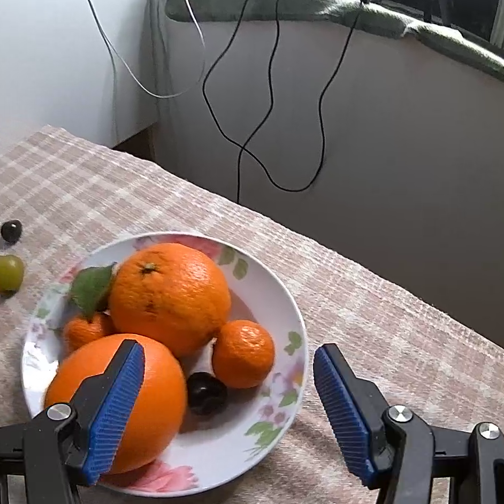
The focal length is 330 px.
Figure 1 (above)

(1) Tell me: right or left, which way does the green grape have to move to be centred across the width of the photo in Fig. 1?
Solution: right
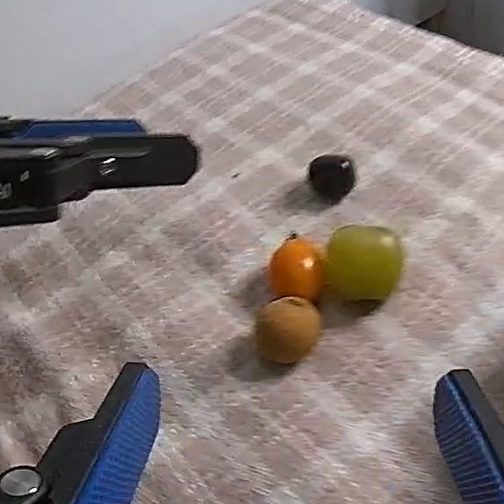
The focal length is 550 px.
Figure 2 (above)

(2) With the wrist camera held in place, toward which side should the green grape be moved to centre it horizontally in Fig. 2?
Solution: left
